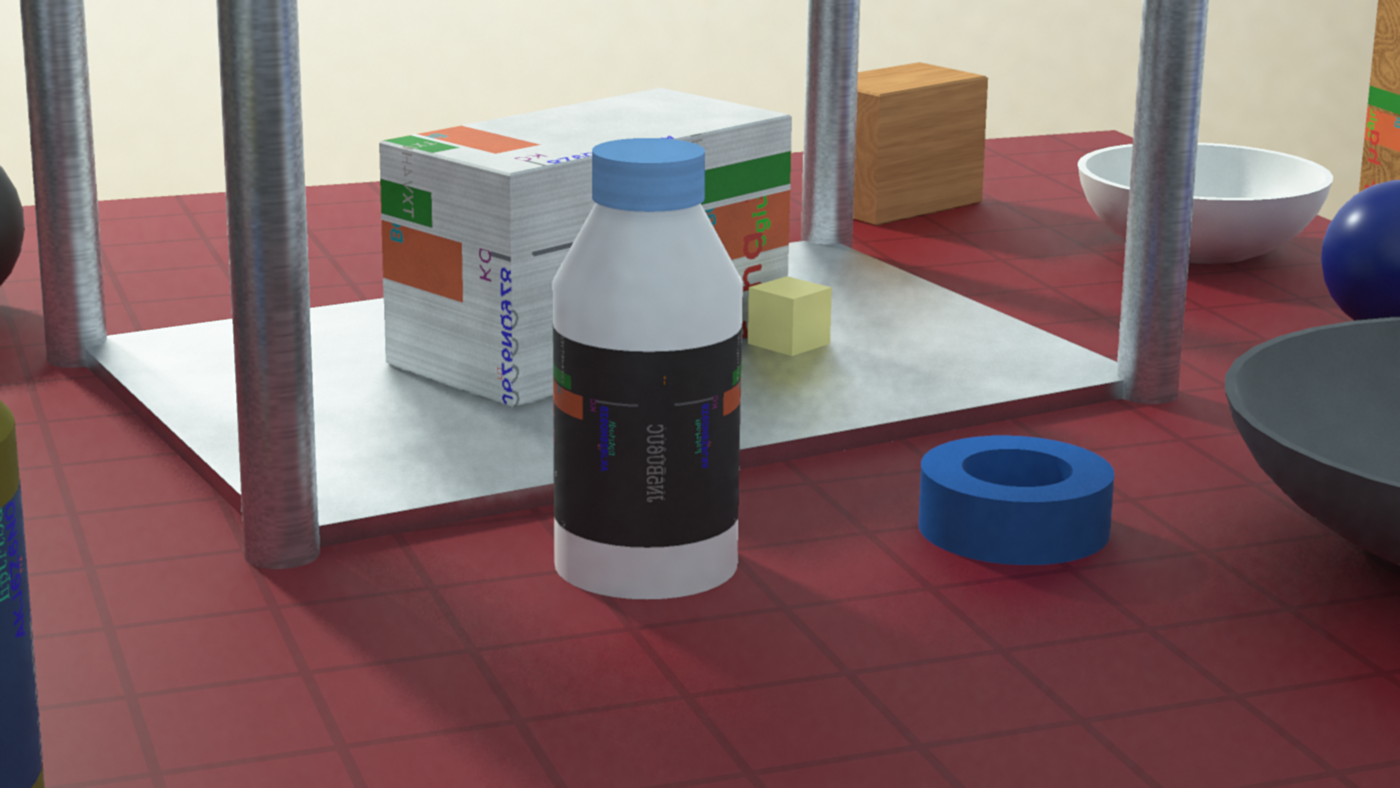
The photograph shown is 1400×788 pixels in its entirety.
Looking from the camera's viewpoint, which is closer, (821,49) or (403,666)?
(403,666)

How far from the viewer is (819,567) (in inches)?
26.86

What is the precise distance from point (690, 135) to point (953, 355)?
121 mm

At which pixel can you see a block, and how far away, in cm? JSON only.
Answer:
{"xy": [918, 141], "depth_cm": 104.7}

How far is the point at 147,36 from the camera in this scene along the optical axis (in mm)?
3213

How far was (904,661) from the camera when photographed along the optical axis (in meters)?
0.62

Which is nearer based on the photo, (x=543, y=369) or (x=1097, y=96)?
(x=543, y=369)

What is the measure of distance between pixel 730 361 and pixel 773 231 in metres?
0.21

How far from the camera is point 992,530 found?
0.68 meters

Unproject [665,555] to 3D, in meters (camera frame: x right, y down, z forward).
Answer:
(-0.009, 0.043, 0.656)

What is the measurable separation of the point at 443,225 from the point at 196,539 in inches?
5.85

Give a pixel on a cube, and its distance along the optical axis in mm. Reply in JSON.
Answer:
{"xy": [789, 315], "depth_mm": 842}

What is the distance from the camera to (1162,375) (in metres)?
0.82

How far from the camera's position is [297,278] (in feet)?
2.15

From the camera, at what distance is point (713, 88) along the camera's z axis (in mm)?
3250

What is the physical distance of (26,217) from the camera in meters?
1.04

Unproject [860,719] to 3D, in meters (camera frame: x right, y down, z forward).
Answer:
(0.039, 0.079, 0.591)

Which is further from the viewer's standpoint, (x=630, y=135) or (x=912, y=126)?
(x=912, y=126)

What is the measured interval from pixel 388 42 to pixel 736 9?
1.514 feet
